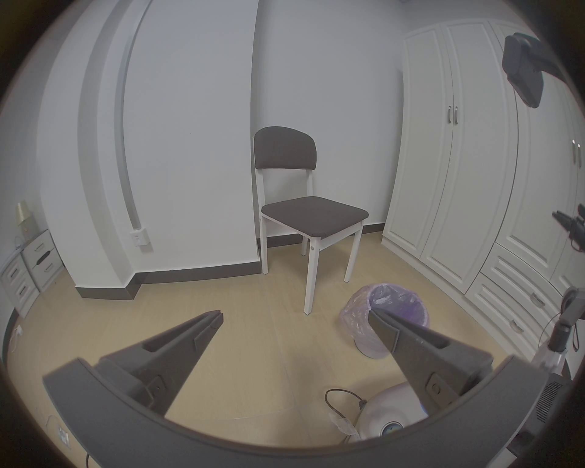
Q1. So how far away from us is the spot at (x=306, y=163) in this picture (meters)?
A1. The camera is 0.812 m from the spot at (x=306, y=163).

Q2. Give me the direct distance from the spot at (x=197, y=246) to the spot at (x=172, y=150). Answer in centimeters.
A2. I get 48.4 cm.

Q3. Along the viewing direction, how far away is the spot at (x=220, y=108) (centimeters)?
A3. Estimated at 52.6 cm.

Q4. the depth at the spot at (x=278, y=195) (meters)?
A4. About 1.065 m.

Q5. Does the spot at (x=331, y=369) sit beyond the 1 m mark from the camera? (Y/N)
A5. N

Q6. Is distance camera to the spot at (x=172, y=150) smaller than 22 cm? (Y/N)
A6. N

